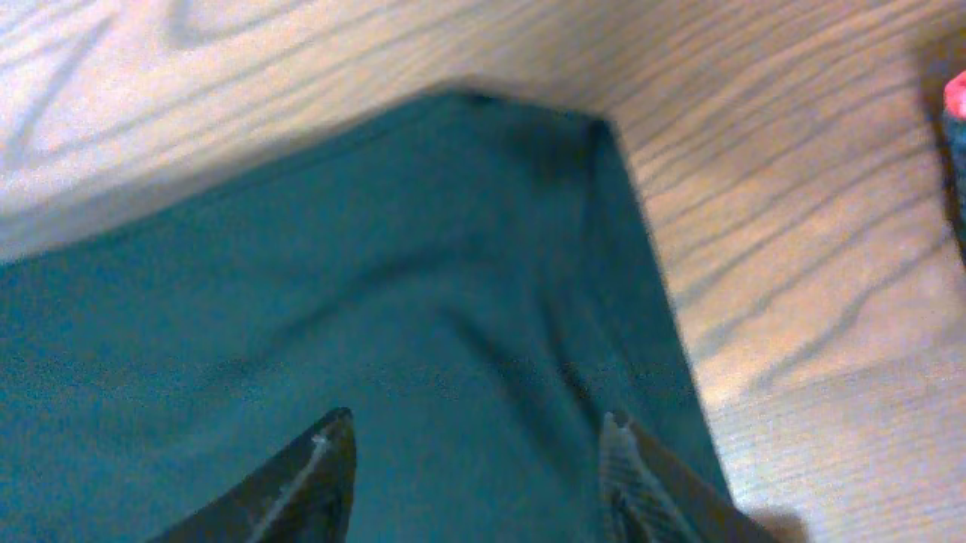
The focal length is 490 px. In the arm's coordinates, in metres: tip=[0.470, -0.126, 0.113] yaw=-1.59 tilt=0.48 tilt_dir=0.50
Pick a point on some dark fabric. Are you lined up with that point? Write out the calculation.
Dark fabric: at (408, 279)
Spot straight below the gripper: (549, 345)
Gap right in the picture ≈ -0.065 m
Gap up in the picture ≈ 0.028 m
Picture right, in the arm's axes = (cos(yaw), sin(yaw)) = (cos(-1.59), sin(-1.59)) = (-0.019, -1.000)
Picture up, in the arm's axes = (-sin(yaw), cos(yaw)) = (1.000, -0.019)
Move = gap right × picture right + gap up × picture up = -0.065 × (-0.019, -1.000) + 0.028 × (1.000, -0.019) = (0.029, 0.064) m
Goal = tip + move = (0.470, -0.126) + (0.029, 0.064) = (0.499, -0.062) m
Distance to move = √(0.029² + 0.064²) = 0.070 m
Lined up (within 0.02 m)? 0.070 ≥ 0.02, so no
